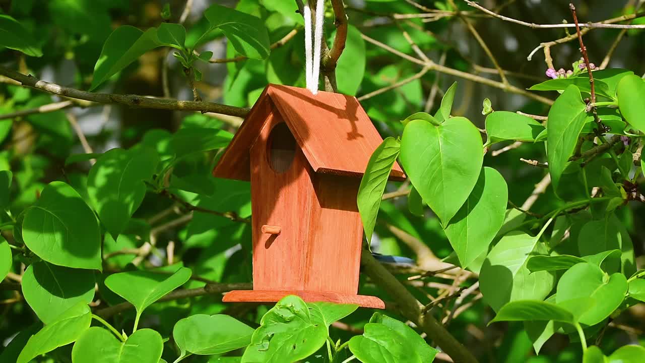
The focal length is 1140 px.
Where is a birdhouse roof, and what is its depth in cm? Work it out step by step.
Position in the image: (312, 131)
Edges: (237, 131), (382, 138)
Size in pixels = sqrt((382 - 237)^2 + (138 - 131)^2) = 145 px
Physical size: about 10.9 cm
Depth = focal length * physical size / size in pixels = 1140 * 10.9 / 145 = 85.7 cm
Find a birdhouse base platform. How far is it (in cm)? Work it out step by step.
Position in the image: (303, 296)
Edges: (224, 295), (384, 303)
Size in pixels = sqrt((384 - 224)^2 + (303 - 295)^2) = 160 px
Physical size: about 11.7 cm
Depth = focal length * physical size / size in pixels = 1140 * 11.7 / 160 = 83.4 cm
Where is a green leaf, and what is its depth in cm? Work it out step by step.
Position in the image: (564, 130)
Edges: (554, 188), (573, 85)
Size in pixels = sqrt((573 - 554)^2 + (188 - 85)^2) = 105 px
Physical size: about 6.9 cm
Depth = focal length * physical size / size in pixels = 1140 * 6.9 / 105 = 74.9 cm
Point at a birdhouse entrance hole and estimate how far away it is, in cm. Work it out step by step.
Position in the image: (280, 148)
Edges: (280, 173), (282, 122)
Size in pixels = sqrt((282 - 280)^2 + (173 - 122)^2) = 51 px
Physical size: about 4.1 cm
Depth = focal length * physical size / size in pixels = 1140 * 4.1 / 51 = 91.6 cm
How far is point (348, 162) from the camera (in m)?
0.831
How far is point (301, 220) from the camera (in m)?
0.856
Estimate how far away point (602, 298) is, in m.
0.732
